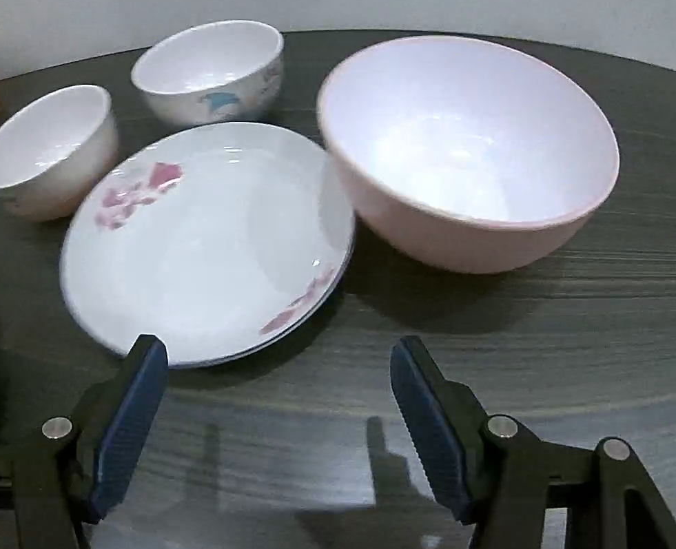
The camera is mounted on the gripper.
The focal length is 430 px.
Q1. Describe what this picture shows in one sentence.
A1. A robot gripper with two dark fingers is in front of a plate and three bowls on a dark wood-grain table.

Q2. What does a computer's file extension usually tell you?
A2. The type of file

Q3. distance pixel (33, 107) and the pink bowl near (469, 150)
A3. 33.2 cm

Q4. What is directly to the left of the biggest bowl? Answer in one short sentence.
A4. A white plate with pink flowers is next to it on the left.

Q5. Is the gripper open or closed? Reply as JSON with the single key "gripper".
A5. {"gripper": "open"}

Q6. Roughly how far is the flowered plate near (204, 247) from pixel (455, 548) in the actual scene?
A6. 20.8 cm

